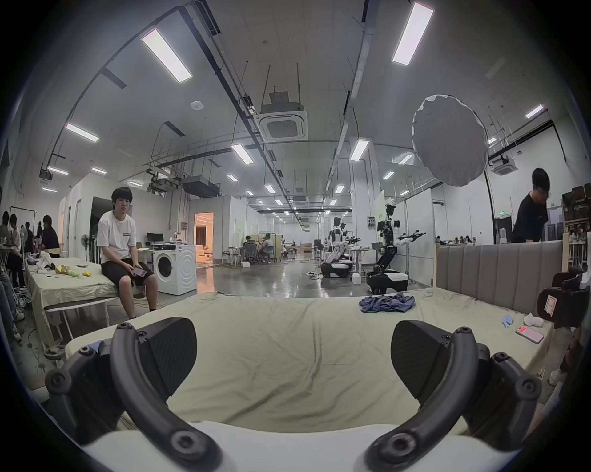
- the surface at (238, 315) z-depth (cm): 87
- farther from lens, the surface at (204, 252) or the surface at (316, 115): surface at (204, 252)
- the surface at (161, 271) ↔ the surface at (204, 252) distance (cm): 535
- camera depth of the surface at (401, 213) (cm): 359
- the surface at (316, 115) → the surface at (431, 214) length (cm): 495
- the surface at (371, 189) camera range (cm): 630
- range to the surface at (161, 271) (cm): 238
